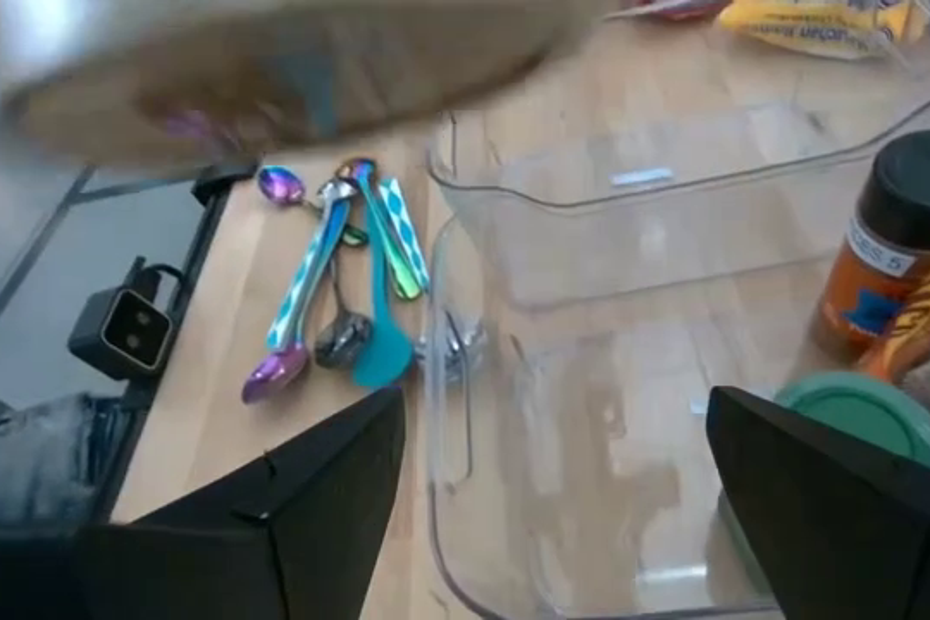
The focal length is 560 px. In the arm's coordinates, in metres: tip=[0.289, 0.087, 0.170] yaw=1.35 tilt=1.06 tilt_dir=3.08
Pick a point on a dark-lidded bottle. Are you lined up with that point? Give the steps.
Dark-lidded bottle: pixel (915, 221)
Going straight down, the gripper lands at: (630, 593)
Offset right in the picture ≈ 0.124 m
Offset up in the picture ≈ 0.097 m
Picture right, in the arm's axes = (cos(yaw), sin(yaw)) = (cos(1.35), sin(1.35)) = (0.219, 0.976)
Picture up, in the arm's axes = (-sin(yaw), cos(yaw)) = (-0.976, 0.219)
Move = offset right * picture right + offset up * picture up = 0.124 * (0.219, 0.976) + 0.097 * (-0.976, 0.219) = (-0.068, 0.142) m
Target = tip + move = (0.289, 0.087) + (-0.068, 0.142) = (0.221, 0.229) m
Length of the move = sqrt((-0.068)^2 + 0.142^2) = 0.157 m
Lined up (within 0.02 m)? 0.157 >= 0.02, so no
